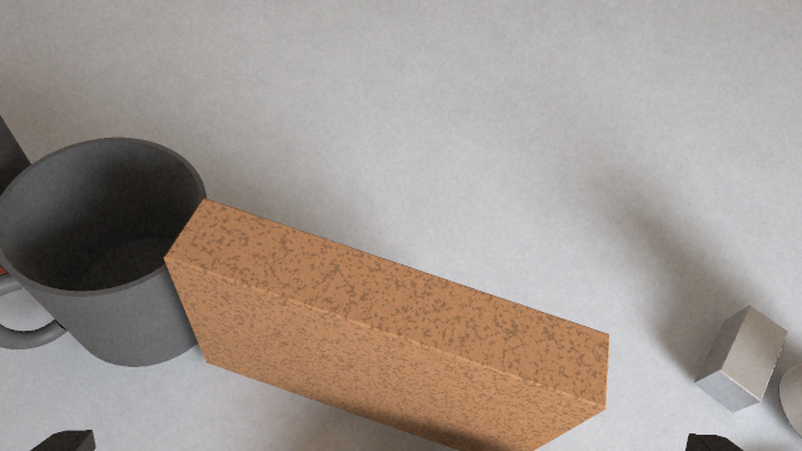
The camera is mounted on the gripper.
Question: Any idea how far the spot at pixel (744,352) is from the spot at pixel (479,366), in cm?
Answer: 25

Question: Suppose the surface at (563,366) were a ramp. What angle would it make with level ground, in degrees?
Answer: 0

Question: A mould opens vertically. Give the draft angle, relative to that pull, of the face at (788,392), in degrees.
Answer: 0

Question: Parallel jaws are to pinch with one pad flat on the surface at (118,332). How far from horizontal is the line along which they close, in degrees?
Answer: 1

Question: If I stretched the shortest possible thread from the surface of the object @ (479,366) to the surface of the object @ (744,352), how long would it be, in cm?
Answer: 14

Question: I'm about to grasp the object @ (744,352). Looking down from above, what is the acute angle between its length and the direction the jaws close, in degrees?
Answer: 50

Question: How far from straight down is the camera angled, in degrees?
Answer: 35

